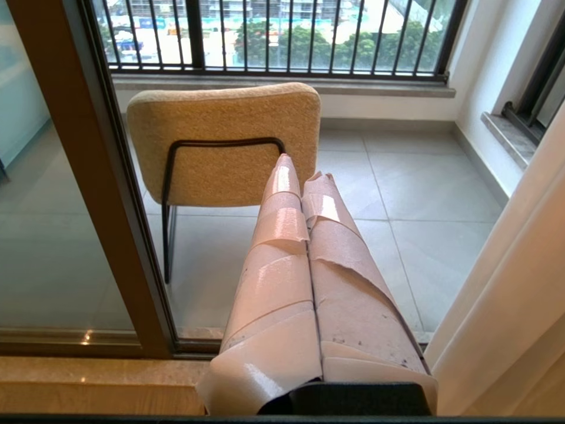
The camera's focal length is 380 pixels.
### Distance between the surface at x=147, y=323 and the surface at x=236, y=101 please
650 millimeters.

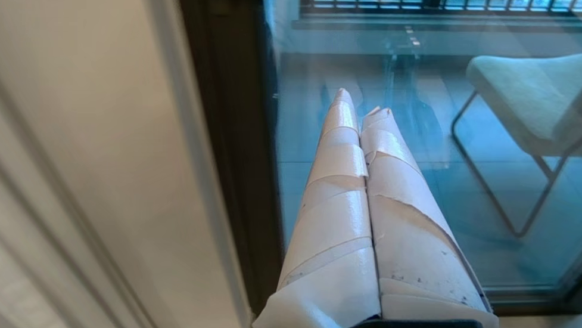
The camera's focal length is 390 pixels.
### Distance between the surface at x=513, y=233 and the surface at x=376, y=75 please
590 millimeters.

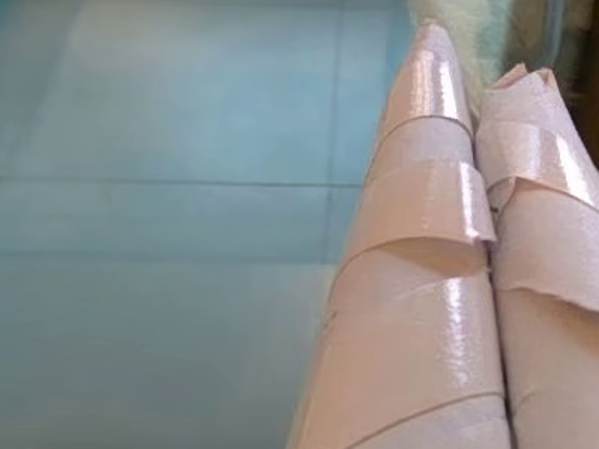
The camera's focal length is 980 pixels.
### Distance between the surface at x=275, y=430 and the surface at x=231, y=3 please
533 millimeters.

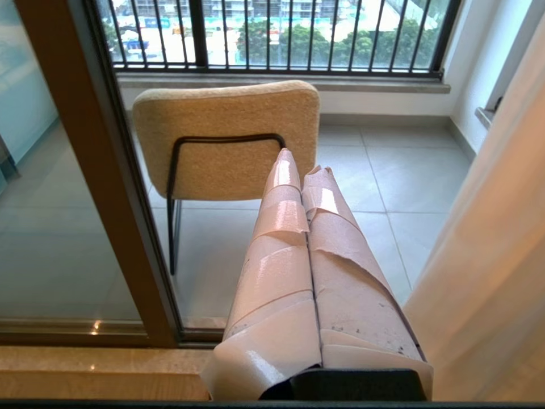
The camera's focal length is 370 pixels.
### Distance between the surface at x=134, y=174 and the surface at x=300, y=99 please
497 millimeters.

